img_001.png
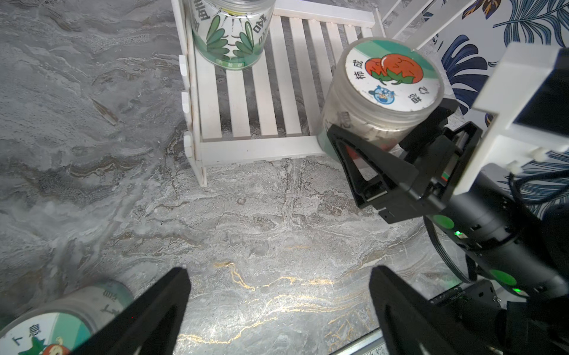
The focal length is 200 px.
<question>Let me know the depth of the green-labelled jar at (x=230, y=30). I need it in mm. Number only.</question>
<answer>183</answer>
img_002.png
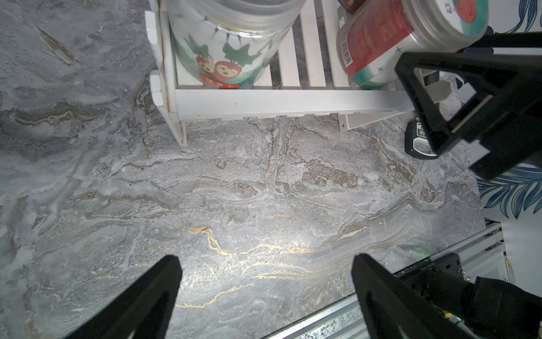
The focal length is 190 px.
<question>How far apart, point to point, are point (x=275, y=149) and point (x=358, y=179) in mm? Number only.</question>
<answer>178</answer>
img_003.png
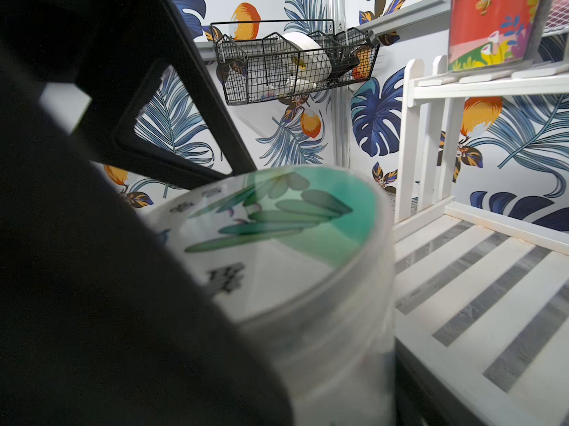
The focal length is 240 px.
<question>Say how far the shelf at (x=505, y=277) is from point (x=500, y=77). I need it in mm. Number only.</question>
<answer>150</answer>
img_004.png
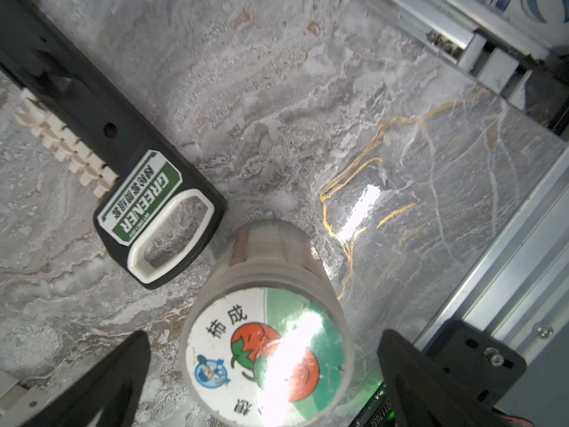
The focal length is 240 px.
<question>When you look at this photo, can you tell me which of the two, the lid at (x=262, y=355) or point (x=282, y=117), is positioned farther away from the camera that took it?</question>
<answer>point (x=282, y=117)</answer>
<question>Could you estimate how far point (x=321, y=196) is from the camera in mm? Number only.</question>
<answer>192</answer>
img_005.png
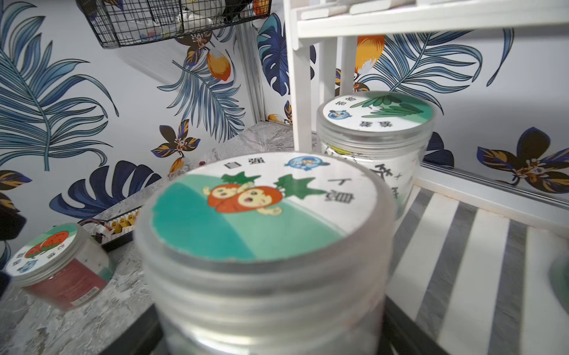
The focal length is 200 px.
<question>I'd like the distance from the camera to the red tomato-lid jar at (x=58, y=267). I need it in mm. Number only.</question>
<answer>262</answer>
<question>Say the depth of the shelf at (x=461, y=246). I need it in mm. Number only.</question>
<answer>154</answer>
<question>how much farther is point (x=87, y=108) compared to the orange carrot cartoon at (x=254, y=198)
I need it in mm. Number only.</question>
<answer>352</answer>
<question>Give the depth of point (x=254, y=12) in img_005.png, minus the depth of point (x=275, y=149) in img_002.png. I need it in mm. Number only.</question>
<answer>205</answer>
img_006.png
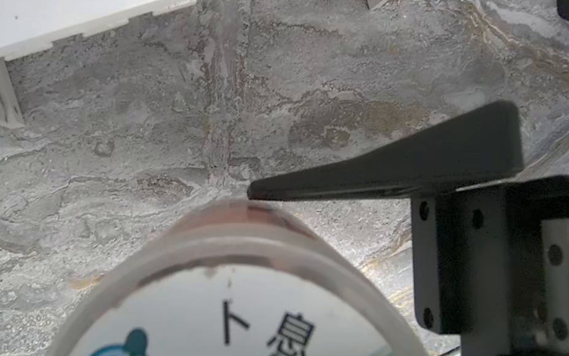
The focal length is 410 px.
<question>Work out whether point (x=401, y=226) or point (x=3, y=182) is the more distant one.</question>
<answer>point (x=401, y=226)</answer>
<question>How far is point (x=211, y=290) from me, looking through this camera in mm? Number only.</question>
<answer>75</answer>
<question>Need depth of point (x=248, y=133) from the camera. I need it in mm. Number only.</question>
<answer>316</answer>
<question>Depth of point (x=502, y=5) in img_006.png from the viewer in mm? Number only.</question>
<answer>378</answer>
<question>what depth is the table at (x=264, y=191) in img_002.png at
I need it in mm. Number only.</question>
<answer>304</answer>
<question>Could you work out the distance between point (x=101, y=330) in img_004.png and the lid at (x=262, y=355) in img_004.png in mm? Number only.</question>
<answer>190</answer>
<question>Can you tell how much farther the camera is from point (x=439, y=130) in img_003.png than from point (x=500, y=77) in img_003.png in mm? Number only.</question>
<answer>89</answer>
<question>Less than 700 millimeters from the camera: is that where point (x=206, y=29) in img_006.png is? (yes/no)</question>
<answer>yes</answer>
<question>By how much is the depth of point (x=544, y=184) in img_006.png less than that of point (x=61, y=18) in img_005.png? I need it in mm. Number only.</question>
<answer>225</answer>
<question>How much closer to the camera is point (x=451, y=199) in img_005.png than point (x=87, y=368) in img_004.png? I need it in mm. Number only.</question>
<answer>32</answer>
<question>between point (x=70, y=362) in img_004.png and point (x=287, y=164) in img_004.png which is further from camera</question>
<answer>point (x=70, y=362) in img_004.png</answer>
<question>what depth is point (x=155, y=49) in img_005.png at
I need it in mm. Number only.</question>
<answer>469</answer>
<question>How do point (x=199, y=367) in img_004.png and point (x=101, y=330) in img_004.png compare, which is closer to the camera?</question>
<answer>point (x=199, y=367) in img_004.png</answer>
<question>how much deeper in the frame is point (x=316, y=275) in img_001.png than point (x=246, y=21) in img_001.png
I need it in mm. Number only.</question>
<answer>157</answer>
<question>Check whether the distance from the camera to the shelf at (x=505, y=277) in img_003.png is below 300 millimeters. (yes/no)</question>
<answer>yes</answer>
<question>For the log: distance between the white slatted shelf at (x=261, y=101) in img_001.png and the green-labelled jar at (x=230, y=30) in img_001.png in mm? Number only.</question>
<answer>73</answer>
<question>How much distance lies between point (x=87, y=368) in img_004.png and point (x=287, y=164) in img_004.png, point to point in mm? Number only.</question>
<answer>262</answer>
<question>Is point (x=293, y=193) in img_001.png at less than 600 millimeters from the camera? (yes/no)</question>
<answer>yes</answer>
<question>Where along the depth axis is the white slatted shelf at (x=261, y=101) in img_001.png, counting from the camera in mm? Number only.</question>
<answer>234</answer>
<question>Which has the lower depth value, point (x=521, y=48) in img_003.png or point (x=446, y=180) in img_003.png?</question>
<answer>point (x=521, y=48) in img_003.png</answer>
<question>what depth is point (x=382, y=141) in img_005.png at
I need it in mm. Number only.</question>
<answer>132</answer>
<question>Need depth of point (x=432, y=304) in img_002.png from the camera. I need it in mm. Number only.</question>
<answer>386</answer>
